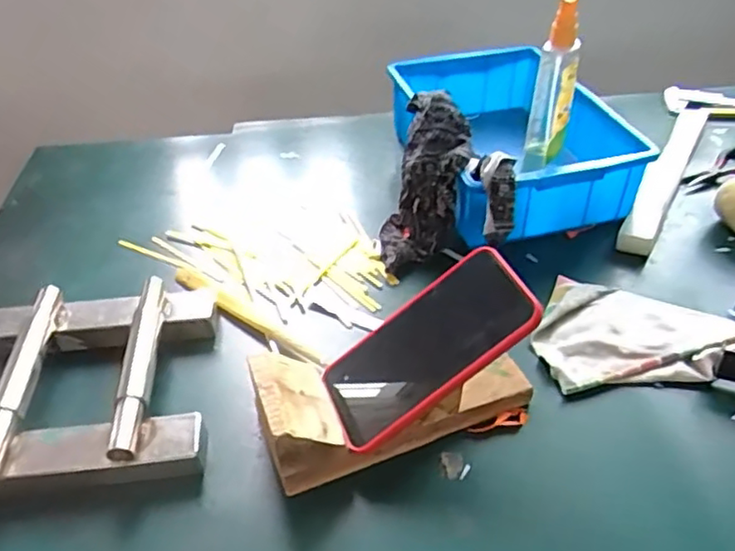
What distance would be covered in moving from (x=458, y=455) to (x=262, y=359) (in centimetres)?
16.1

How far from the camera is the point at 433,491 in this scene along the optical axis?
0.46 m

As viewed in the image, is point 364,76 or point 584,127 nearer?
point 584,127

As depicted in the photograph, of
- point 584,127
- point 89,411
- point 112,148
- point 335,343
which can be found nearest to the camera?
point 89,411

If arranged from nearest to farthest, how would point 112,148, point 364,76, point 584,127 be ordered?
1. point 584,127
2. point 112,148
3. point 364,76

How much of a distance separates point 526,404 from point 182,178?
510 mm

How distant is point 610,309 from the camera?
0.57 metres

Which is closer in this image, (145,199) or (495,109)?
(145,199)

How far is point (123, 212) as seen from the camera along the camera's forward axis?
731 mm

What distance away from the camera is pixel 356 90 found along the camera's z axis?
1.47 meters

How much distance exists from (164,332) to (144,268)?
12.5 centimetres

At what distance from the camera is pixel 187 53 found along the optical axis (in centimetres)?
151.0

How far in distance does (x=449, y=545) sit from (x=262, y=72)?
129.6cm

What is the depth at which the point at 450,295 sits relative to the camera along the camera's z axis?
482 millimetres

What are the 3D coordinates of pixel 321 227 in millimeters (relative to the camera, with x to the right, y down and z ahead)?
(-49, -51, 696)

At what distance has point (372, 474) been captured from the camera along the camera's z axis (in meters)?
0.47

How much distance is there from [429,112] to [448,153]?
0.150 ft

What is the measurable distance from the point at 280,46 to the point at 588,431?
1207 millimetres

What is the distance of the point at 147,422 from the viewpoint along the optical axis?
479 mm

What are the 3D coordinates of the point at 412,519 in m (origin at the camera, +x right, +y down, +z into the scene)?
(0.031, 0.169, 0.448)

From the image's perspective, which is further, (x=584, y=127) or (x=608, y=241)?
(x=584, y=127)

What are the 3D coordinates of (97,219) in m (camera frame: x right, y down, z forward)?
(-0.301, -0.063, 0.725)

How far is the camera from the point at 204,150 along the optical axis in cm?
84.1
